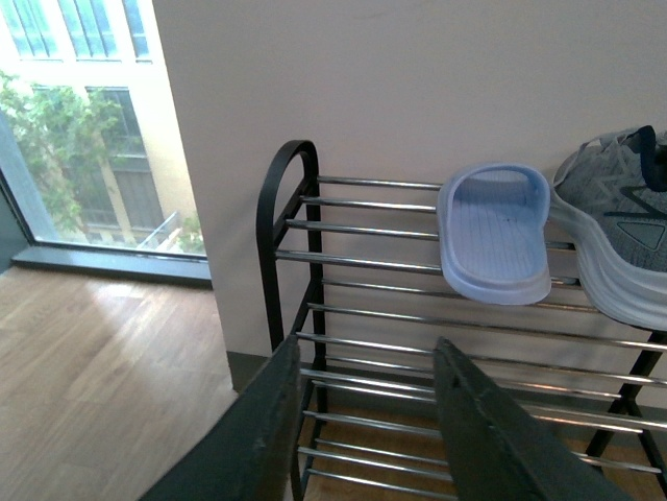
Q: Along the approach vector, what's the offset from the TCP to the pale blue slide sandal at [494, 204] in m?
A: 0.314 m
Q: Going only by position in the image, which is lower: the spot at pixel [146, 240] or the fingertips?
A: the fingertips
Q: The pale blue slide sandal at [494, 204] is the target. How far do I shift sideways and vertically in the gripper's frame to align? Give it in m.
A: right 0.154 m, down 0.095 m
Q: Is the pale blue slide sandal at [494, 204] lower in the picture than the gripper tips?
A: no
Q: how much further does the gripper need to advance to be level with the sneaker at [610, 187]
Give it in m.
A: 0.229 m
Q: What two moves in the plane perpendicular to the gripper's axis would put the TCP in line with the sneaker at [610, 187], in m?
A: right 0.206 m, down 0.045 m
